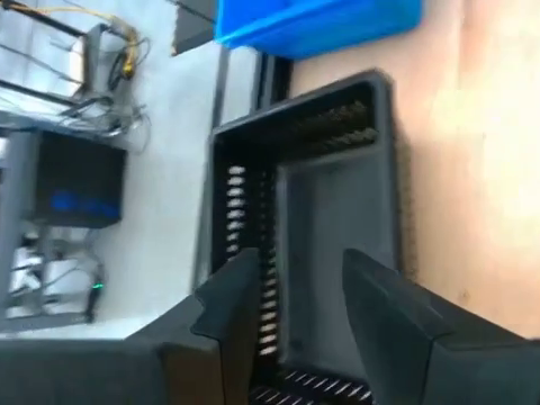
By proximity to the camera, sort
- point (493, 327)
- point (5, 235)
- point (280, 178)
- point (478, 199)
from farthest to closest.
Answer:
point (5, 235) → point (280, 178) → point (478, 199) → point (493, 327)

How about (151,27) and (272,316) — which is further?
(151,27)

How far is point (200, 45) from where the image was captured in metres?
1.865

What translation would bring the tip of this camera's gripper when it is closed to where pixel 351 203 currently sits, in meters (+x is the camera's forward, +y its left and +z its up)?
(0.104, -0.038, 0.020)

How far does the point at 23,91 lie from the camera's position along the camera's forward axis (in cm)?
242.4

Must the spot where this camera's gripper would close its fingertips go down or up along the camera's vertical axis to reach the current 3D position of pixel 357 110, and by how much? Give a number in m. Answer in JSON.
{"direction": "up", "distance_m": 0.065}

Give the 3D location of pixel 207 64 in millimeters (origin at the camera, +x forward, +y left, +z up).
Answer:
(1807, 310, 682)

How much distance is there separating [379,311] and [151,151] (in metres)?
2.120

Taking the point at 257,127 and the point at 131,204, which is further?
the point at 131,204

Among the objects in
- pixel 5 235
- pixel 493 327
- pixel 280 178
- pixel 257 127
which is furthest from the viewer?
pixel 5 235

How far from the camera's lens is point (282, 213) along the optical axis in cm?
24.4

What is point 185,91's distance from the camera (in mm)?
1907

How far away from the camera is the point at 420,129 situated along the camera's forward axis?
19.4 cm

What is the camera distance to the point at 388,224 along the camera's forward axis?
0.150 meters

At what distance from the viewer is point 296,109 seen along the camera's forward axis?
0.632 ft

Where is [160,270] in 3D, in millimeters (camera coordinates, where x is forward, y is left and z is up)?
(1823, 550, -342)

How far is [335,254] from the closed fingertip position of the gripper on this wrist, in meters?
0.111

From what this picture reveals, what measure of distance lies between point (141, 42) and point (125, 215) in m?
1.119

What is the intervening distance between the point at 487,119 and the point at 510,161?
0.076 feet

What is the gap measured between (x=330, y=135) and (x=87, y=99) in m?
2.737

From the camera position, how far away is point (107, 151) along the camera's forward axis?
214.5 centimetres

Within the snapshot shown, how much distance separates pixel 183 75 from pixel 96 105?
0.958 metres

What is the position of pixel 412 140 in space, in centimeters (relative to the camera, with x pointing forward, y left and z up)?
(19.6, -7.7, 3.4)

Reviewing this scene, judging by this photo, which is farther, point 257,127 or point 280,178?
point 280,178

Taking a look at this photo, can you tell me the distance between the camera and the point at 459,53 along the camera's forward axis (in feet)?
0.607

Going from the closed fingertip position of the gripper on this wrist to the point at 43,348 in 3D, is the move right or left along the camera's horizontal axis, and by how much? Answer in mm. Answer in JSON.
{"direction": "left", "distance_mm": 32}

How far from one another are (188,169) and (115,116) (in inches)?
38.38
